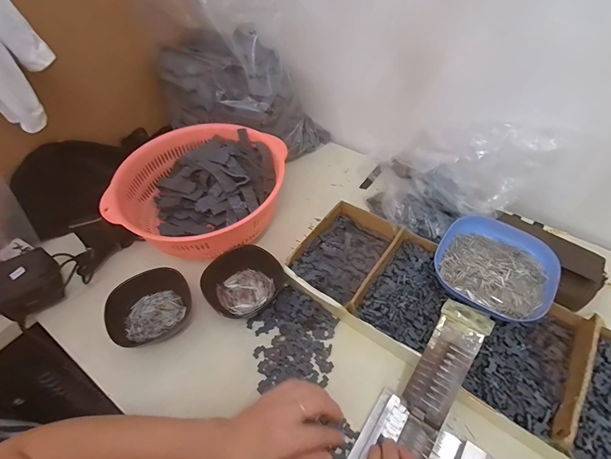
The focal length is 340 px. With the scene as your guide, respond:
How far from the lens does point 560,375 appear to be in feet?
1.283

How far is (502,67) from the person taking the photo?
0.768 m

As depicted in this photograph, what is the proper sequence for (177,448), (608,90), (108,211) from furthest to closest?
(608,90), (108,211), (177,448)

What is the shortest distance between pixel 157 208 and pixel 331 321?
14.18 inches

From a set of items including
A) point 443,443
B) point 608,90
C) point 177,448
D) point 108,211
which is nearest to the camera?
point 177,448

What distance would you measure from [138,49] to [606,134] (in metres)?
0.926

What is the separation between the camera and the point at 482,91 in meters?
0.795

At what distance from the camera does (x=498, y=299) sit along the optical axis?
437mm

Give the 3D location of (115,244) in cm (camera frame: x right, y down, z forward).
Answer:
(-31.1, 2.4, 55.7)

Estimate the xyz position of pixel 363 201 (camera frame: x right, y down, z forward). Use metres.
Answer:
(0.109, -0.052, 0.637)

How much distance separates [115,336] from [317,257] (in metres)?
0.298

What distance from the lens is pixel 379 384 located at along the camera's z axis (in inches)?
16.87

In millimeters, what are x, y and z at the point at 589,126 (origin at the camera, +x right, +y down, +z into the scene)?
(577, -208, 693)

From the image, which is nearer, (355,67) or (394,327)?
(394,327)

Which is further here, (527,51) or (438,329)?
(527,51)

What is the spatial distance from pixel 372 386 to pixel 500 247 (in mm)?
259

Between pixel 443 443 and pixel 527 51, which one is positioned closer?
pixel 443 443

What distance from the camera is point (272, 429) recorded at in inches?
12.90

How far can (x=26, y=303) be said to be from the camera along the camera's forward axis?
471 millimetres

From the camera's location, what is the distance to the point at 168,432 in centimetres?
34.4

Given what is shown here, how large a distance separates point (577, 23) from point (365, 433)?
0.875 m

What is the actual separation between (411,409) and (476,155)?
0.379 metres

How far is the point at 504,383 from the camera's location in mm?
397
